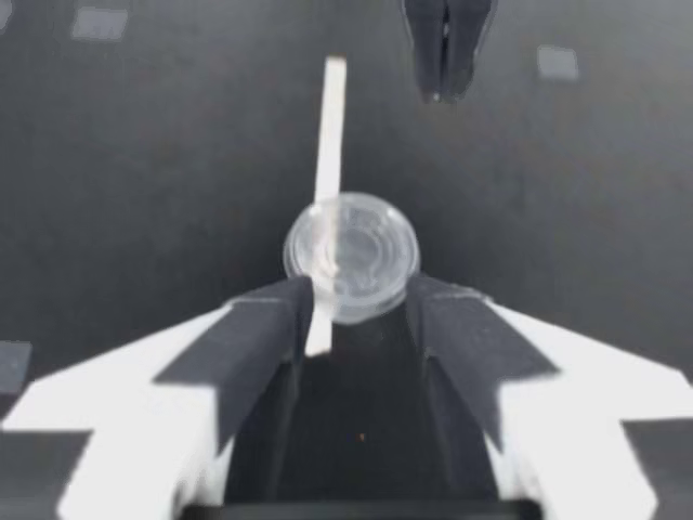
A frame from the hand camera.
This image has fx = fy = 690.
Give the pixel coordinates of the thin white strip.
x=330, y=152
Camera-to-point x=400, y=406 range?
About 9.4 inches
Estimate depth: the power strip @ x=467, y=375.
This photo doesn't show any power strip.
